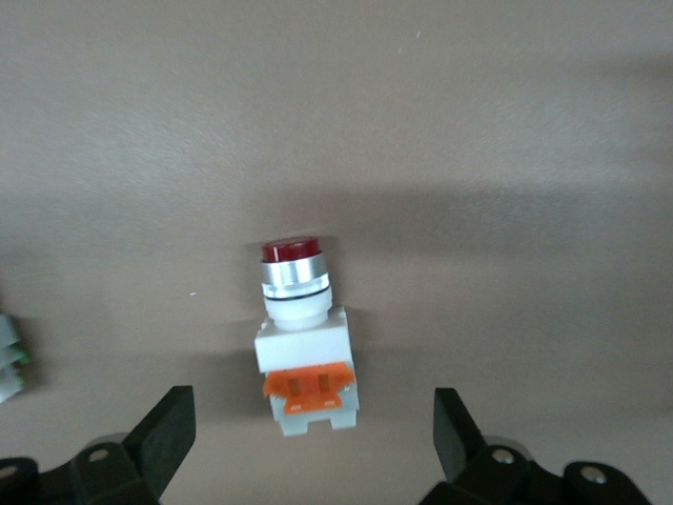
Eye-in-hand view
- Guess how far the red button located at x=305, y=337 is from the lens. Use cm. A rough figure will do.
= 16
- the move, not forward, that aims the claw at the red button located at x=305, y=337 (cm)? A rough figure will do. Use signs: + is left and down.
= (0, -3)
